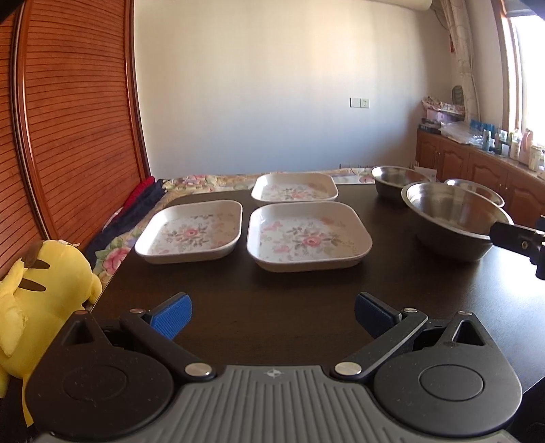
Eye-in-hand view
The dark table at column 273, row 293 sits 0.252 m from the camera.
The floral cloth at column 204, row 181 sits 1.386 m from the camera.
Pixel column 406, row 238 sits 0.321 m from the camera.
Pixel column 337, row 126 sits 1.953 m from the camera.
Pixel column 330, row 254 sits 0.298 m from the camera.
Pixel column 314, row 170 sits 2.149 m from the camera.
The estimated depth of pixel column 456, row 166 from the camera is 1.440 m.
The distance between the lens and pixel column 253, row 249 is 0.307 m.
